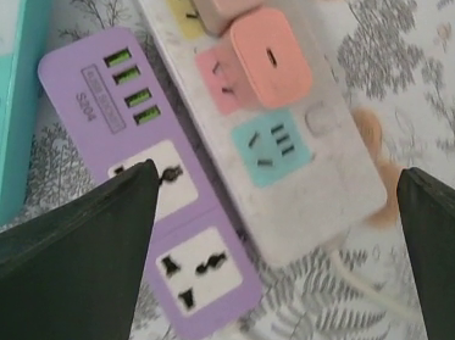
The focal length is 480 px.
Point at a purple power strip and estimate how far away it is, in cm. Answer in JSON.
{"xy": [100, 83], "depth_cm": 23.0}
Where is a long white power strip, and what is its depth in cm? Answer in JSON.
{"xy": [317, 184], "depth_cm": 25.8}
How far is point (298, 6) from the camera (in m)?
0.269
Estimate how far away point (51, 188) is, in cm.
25.0
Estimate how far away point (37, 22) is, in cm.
22.2
